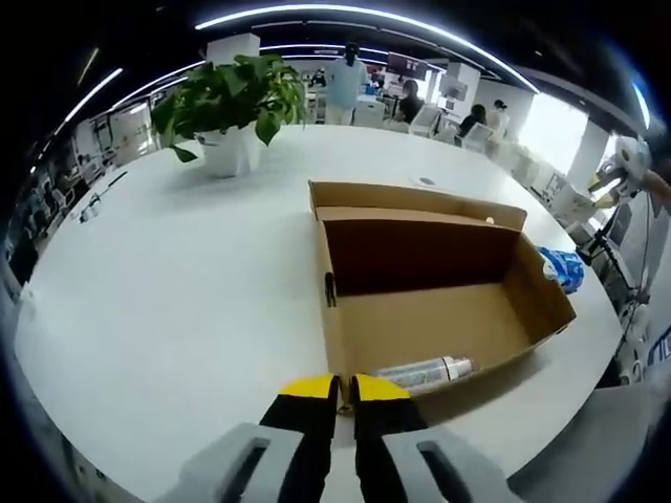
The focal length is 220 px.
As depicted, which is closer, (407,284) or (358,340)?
(358,340)

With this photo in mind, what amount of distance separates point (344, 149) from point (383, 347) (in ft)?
1.95

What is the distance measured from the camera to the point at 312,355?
0.670ft

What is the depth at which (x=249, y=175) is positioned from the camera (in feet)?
1.44

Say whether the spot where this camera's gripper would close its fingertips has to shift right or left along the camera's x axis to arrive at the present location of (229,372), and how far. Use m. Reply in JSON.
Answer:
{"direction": "left", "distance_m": 0.112}

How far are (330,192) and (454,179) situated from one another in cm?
44.5

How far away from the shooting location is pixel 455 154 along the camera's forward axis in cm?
79.3

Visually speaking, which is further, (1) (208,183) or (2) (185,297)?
(1) (208,183)

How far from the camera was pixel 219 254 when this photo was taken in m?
0.28

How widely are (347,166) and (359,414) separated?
541 millimetres

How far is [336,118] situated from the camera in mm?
2222

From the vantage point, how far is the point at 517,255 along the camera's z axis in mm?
255

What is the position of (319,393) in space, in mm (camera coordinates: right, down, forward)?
(-12, 52, 85)

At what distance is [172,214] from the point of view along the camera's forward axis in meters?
0.33

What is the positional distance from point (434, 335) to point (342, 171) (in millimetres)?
414

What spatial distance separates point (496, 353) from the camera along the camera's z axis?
213 millimetres

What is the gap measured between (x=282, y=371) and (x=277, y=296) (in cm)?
8.9

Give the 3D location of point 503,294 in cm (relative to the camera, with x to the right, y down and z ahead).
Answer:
(24.5, 3.5, 27.9)

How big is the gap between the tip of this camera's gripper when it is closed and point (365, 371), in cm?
8.4

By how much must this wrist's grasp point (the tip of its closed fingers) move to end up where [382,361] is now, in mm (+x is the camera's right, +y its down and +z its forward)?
(38, 36, 79)

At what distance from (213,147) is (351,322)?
452mm

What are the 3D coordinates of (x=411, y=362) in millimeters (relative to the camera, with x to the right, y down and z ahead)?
(66, 90, 204)

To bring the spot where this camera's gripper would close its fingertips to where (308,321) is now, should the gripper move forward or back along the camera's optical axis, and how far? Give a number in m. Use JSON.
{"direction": "forward", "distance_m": 0.105}

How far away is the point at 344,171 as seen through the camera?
0.48 m

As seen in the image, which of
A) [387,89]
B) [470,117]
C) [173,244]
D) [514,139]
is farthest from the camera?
[514,139]

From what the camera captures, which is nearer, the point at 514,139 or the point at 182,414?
the point at 182,414

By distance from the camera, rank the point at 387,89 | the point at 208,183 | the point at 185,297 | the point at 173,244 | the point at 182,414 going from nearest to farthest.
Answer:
the point at 182,414
the point at 185,297
the point at 173,244
the point at 208,183
the point at 387,89
